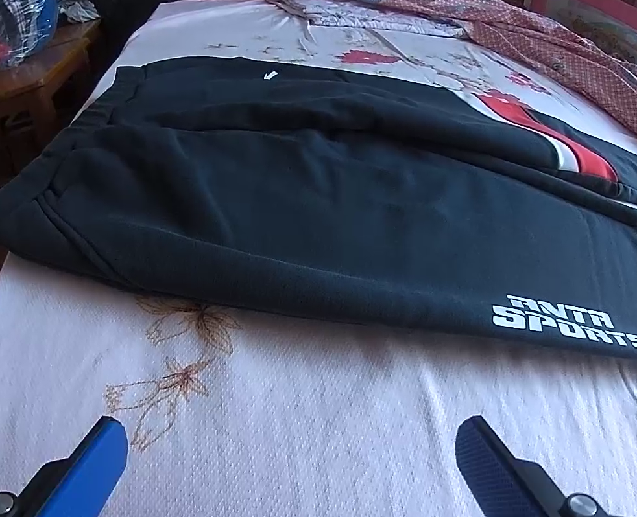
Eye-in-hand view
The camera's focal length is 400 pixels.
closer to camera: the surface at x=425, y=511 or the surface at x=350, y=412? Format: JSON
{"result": "surface at x=425, y=511"}
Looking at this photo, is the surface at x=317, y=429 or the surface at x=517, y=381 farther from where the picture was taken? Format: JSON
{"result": "surface at x=517, y=381"}
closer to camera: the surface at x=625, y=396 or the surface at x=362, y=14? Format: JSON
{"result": "surface at x=625, y=396"}
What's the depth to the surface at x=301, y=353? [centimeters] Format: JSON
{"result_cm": 20.7}
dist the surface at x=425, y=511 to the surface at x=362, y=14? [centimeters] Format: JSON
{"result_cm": 106.3}
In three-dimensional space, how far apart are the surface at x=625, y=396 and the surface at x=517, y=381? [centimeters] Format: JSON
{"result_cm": 10.1}
